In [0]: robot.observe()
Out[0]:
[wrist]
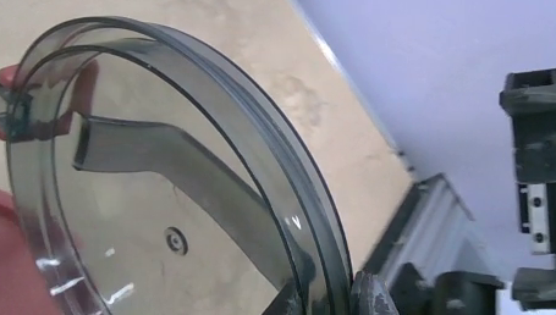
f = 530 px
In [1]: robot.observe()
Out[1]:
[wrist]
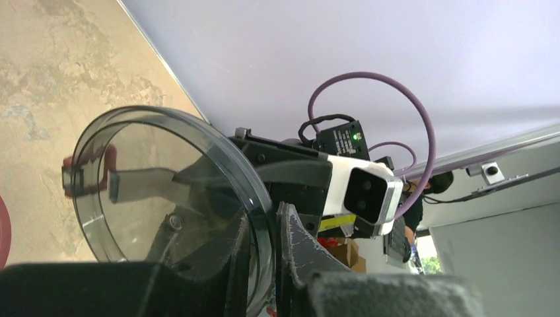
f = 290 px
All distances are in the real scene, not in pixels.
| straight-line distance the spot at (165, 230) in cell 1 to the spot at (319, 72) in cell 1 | 24.1 inches. |
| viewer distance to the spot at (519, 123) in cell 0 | 10.5 inches. |
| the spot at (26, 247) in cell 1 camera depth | 13.9 inches. |
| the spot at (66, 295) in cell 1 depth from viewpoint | 1.2 inches. |
